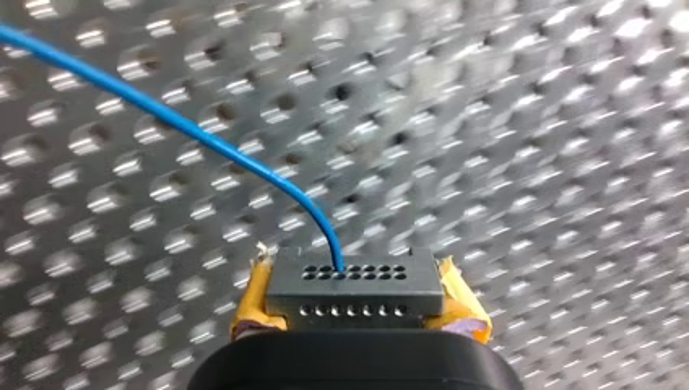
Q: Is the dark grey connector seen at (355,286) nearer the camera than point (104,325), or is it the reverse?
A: the dark grey connector seen at (355,286)
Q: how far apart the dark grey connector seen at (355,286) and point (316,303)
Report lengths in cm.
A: around 1.0 centimetres
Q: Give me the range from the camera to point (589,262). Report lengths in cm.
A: around 21.2 centimetres
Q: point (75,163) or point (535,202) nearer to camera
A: point (75,163)
